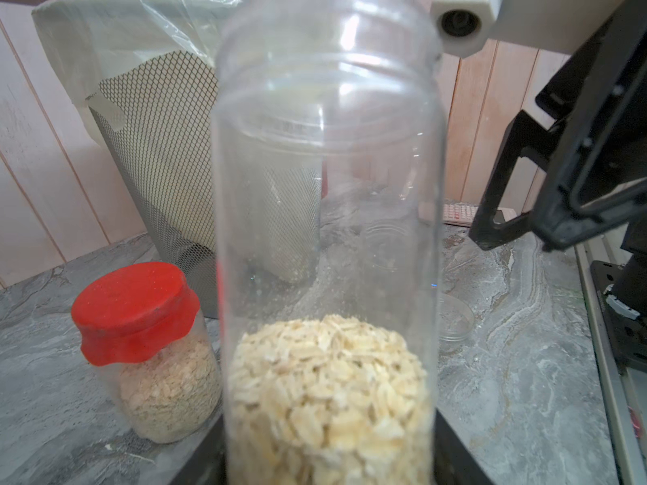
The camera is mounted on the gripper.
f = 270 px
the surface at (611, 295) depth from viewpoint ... 333mm.
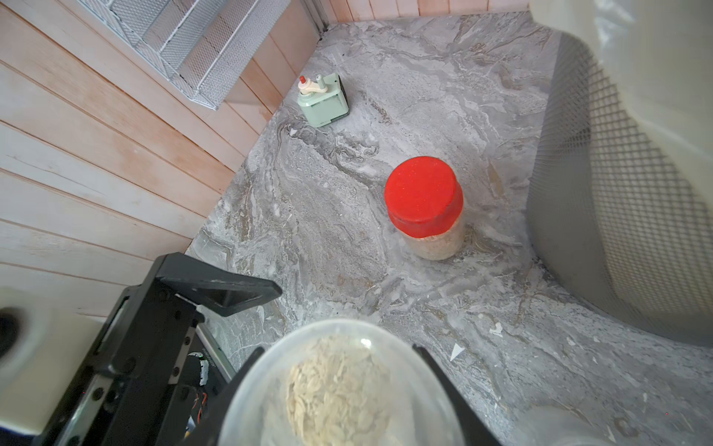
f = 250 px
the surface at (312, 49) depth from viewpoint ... 694mm.
